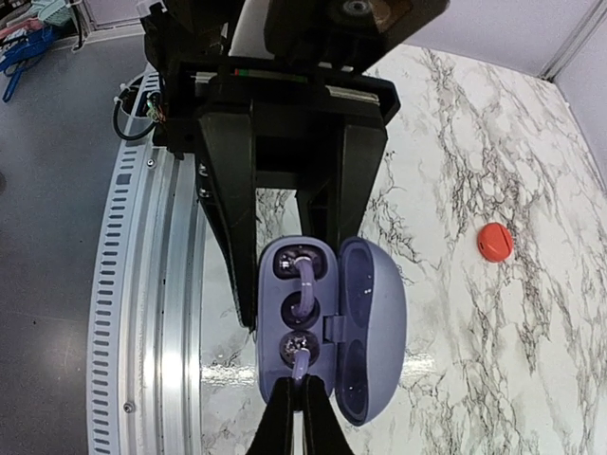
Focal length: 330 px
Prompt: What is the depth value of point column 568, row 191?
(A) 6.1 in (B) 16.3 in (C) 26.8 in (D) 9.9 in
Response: B

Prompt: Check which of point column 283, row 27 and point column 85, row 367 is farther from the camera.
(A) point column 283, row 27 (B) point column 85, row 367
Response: B

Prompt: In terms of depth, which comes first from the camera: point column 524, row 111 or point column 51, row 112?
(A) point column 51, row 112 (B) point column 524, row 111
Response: A

